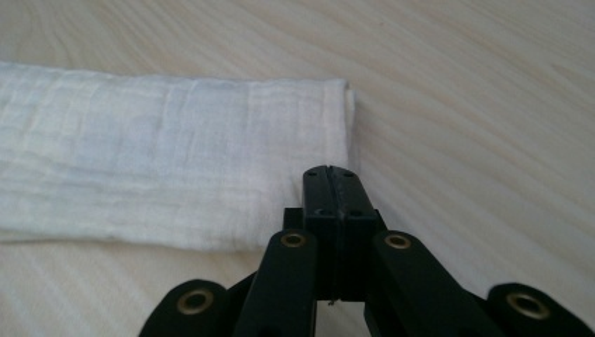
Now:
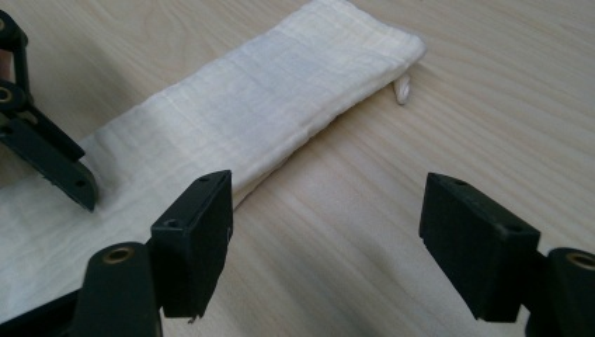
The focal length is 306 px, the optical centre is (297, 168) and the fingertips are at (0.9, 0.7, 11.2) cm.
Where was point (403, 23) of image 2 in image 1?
[353, 57]
